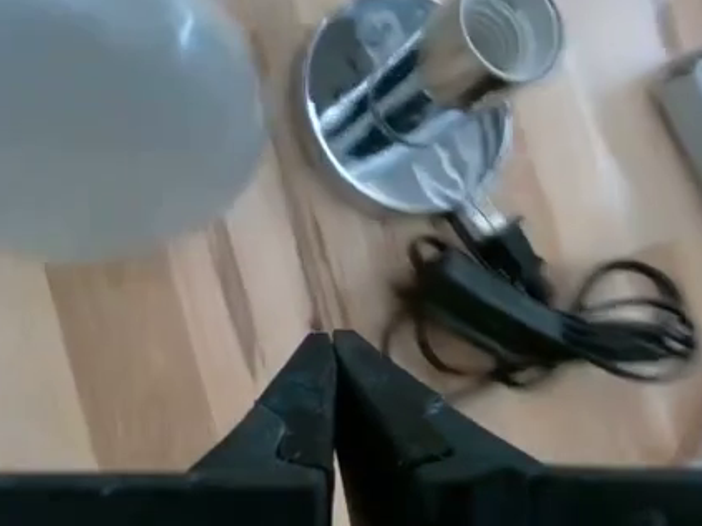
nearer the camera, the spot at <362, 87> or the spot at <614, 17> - The spot at <362, 87>.
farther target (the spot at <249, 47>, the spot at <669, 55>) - The spot at <669, 55>.
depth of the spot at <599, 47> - 30.2cm.
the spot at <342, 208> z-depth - 23.2cm.
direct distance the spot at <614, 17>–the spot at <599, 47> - 2.2cm.
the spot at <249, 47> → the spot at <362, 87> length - 5.0cm.
